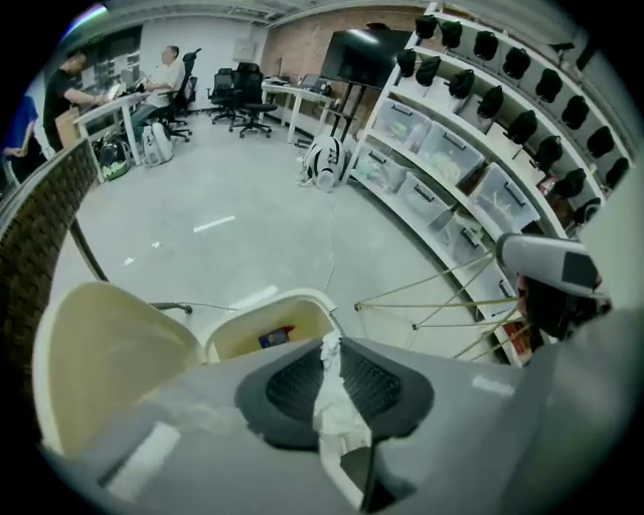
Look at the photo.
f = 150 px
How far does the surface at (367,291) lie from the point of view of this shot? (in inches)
32.9 in
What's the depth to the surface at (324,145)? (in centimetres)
106.3 cm
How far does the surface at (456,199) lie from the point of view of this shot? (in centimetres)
96.6 cm
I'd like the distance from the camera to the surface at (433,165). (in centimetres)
86.2 cm
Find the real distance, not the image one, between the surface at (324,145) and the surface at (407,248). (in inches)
43.2 in
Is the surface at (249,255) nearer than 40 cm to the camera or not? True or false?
false
